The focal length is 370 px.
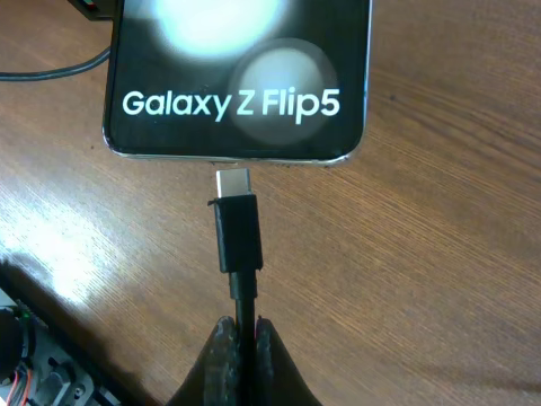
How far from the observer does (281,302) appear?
306mm

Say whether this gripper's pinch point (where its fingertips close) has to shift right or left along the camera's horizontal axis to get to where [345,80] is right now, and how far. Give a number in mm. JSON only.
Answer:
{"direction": "right", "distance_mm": 24}

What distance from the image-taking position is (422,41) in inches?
13.30

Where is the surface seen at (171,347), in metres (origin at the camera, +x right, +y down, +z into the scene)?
(-0.086, 0.126, 0.314)

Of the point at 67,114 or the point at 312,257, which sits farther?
the point at 67,114

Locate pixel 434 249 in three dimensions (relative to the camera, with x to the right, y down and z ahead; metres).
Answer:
(0.128, 0.037, 0.293)

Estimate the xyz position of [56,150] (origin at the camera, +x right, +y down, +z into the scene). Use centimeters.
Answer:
(-23.8, -5.8, 39.3)

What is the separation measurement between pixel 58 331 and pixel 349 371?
0.263 metres

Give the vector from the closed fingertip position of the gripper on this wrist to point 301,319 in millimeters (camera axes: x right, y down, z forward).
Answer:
(30, 60, 205)

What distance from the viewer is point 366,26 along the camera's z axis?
0.090 metres

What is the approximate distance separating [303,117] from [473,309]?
0.838 ft

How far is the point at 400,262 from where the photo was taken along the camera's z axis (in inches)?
11.64

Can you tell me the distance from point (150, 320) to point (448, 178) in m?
0.282

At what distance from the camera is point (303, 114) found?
0.090 meters

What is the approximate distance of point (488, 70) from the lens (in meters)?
0.319

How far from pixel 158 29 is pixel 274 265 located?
0.793 feet

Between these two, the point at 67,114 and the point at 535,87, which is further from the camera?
the point at 67,114

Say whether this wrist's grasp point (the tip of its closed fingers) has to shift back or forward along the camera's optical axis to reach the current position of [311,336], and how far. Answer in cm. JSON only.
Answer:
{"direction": "forward", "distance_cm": 20.0}

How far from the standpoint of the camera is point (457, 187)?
301mm

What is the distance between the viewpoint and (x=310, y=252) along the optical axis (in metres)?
0.311

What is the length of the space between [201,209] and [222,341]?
0.270 metres

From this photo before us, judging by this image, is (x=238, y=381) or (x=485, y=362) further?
(x=485, y=362)

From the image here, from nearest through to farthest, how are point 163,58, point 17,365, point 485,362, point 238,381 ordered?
1. point 238,381
2. point 163,58
3. point 485,362
4. point 17,365

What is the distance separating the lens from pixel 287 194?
1.075 ft

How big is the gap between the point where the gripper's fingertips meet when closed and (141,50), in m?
0.082

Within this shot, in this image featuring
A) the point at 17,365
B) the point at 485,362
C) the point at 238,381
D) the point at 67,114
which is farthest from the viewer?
the point at 67,114

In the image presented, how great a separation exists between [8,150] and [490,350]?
1.683 feet
